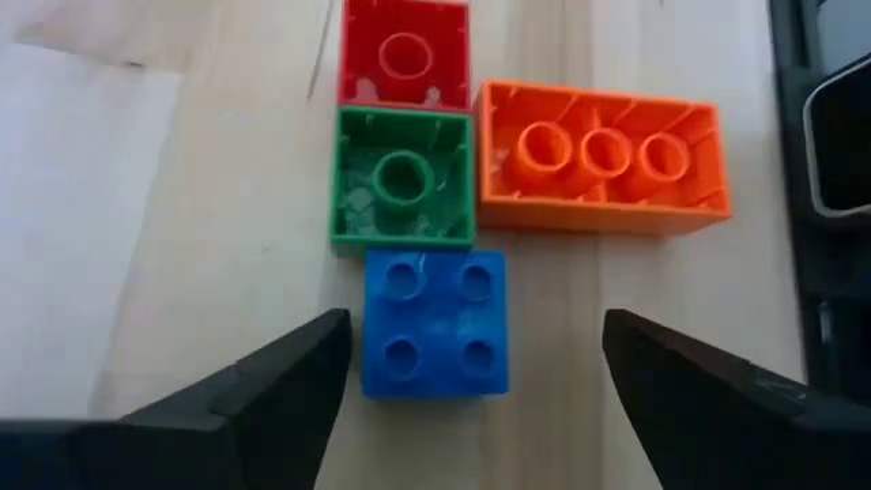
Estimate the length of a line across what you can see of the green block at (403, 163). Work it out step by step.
True size: about 3.1 cm
Opposite edges: (403, 110), (403, 247)
Apparent size = 247 - 110 = 137 px
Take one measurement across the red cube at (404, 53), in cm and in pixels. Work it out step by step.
True size: about 3.0 cm
Opposite edges: (342, 50), (468, 58)
Apparent size = sqrt((468 - 342)^2 + (58 - 50)^2) = 126 px
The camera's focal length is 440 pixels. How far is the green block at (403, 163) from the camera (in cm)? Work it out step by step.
Depth = focal length * true size / apparent size = 440 * 3.1 / 137 = 10.0 cm
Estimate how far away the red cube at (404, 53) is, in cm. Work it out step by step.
Depth = focal length * true size / apparent size = 440 * 3.0 / 126 = 10.5 cm
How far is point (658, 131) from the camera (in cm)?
11.7
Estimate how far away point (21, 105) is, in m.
0.111
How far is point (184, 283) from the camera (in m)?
0.107
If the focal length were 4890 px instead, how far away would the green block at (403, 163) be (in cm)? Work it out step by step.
Depth = focal length * true size / apparent size = 4890 * 3.1 / 137 = 110.6 cm
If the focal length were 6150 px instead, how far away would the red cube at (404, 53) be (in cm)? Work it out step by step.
Depth = focal length * true size / apparent size = 6150 * 3.0 / 126 = 146.4 cm
